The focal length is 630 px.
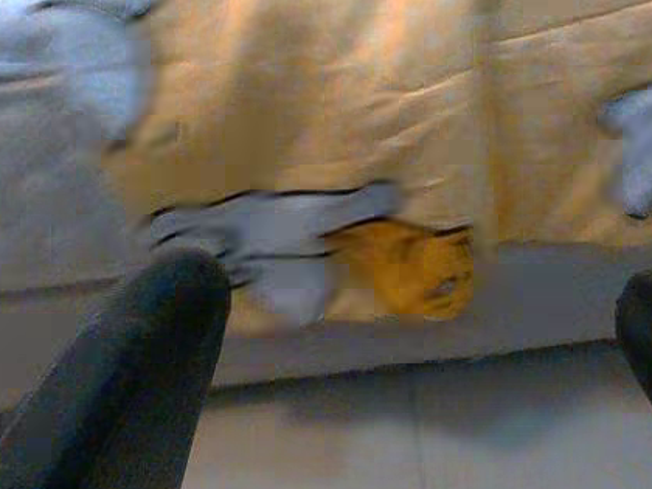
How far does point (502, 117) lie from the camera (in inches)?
18.49

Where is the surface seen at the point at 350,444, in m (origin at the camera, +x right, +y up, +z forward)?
(0.031, -0.252, 0.793)

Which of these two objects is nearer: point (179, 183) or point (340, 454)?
point (179, 183)

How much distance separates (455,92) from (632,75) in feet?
0.488

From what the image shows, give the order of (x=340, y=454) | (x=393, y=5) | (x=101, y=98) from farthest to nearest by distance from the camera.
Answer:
(x=340, y=454), (x=101, y=98), (x=393, y=5)

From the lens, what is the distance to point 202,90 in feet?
1.554

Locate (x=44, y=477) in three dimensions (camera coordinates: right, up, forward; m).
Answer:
(-0.025, -0.021, 0.059)

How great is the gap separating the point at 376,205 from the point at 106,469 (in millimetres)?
442

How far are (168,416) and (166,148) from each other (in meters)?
0.449

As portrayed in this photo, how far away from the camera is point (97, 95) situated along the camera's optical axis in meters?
0.507

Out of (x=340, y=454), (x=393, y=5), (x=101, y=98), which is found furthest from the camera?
(x=340, y=454)

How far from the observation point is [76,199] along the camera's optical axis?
0.576m

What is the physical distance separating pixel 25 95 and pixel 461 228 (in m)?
0.360

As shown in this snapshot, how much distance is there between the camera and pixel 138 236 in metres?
0.608

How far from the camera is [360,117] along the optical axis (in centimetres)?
46.0

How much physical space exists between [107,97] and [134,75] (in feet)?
0.100

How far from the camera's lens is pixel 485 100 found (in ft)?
1.454

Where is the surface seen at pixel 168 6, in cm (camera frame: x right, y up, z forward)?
(-11.2, 17.0, 45.5)

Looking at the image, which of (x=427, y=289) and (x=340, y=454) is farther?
(x=340, y=454)

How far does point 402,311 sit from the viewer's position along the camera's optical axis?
1.796 ft

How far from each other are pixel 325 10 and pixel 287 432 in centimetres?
55.9

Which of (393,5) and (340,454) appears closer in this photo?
(393,5)

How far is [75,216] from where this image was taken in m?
0.591
